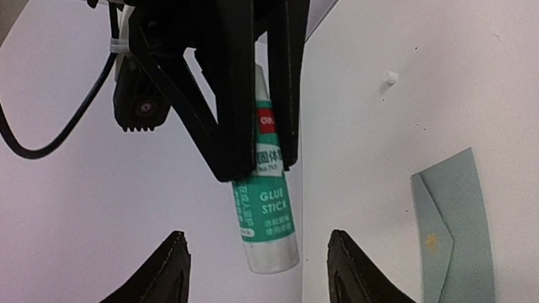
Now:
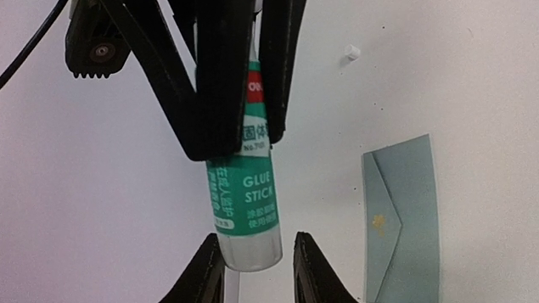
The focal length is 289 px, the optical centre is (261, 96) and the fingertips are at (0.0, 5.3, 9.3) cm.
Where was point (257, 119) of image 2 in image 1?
[270, 146]
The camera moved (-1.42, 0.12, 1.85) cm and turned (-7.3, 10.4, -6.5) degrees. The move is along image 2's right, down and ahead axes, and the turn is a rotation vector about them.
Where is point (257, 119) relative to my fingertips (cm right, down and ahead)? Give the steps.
In image 1: (270, 146)
Lens distortion: small
With the camera's turn undone = (270, 146) rotated by (7.3, -10.4, 6.5) degrees = (214, 107)
Parallax in x = 214 - 257 = -43 px
Pixels from centre = 214 - 261 = -47 px
Depth = (focal length · move right - pixels from centre · move ahead) / parallax = (289 · (-1.42) - (-47) · 1.85) / (-43) = (-410.38 - (-86.95)) / (-43) = -323.43 / (-43) = 7.5 cm
Right of the camera = (x - centre x) · depth / focal length = (257 - 261) · 7.5 / 289 = -0.1 cm
Down from the camera = (y - centre y) · depth / focal length = (119 - 96) · 7.5 / 289 = 0.6 cm
From the fingertips = (right, down, depth) - fingertips = (-0.1, 0.6, 7.5) - (0.0, 5.3, 9.3) = (-0.1, -4.7, -1.8) cm
Would the fingertips close on that exact spot? no
